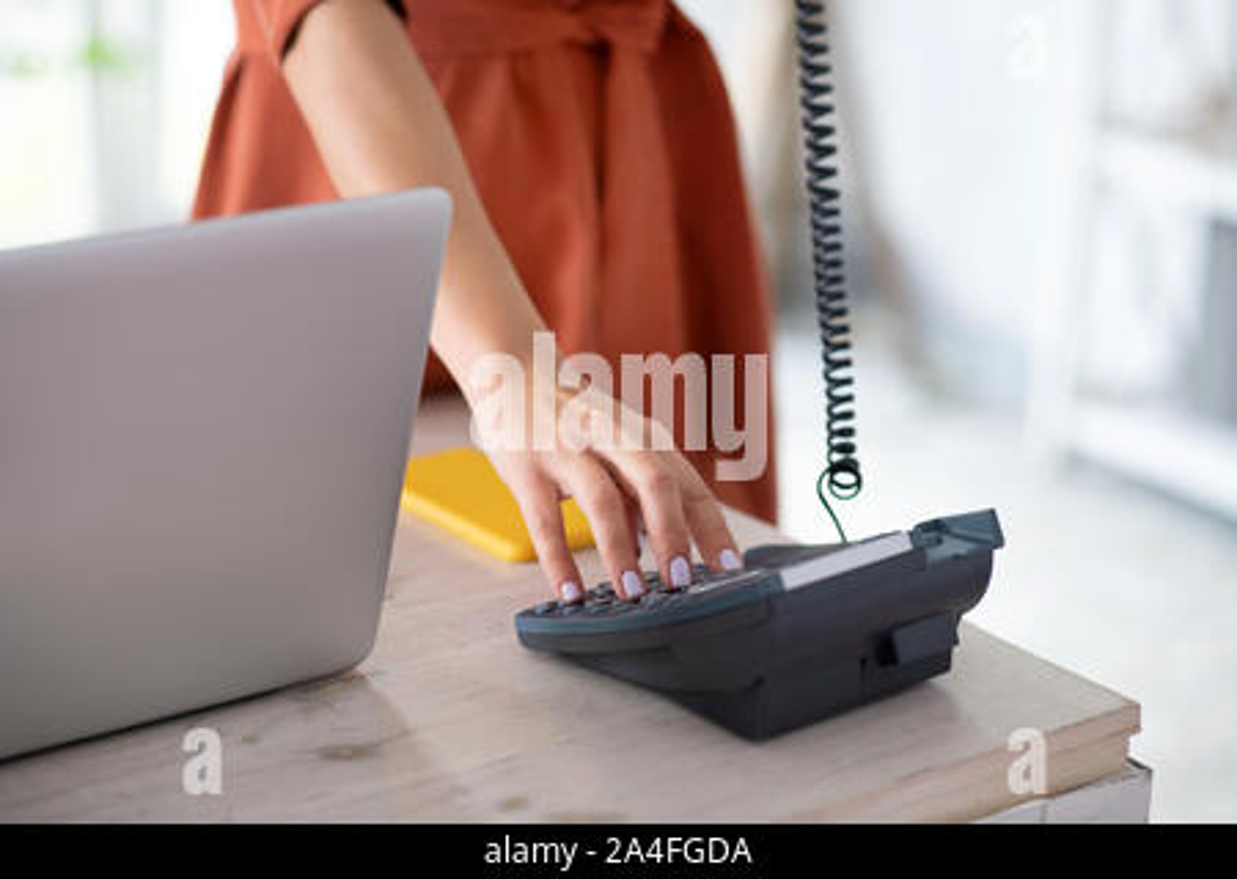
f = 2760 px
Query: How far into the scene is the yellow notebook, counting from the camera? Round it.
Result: 6 feet
